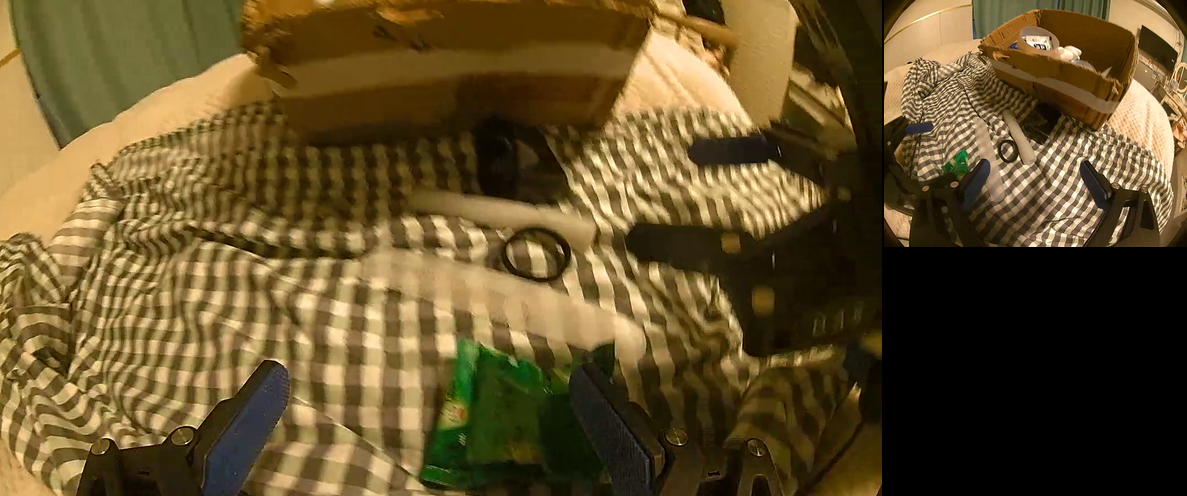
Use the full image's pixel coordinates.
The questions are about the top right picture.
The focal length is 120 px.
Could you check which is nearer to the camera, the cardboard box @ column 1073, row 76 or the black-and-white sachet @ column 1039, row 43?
The cardboard box
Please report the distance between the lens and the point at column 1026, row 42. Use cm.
18.2 cm
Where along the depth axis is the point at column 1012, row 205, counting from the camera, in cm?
13.1 cm
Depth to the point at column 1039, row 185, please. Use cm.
16.5 cm
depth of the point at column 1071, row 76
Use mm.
121 mm
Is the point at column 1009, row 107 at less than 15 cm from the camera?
No
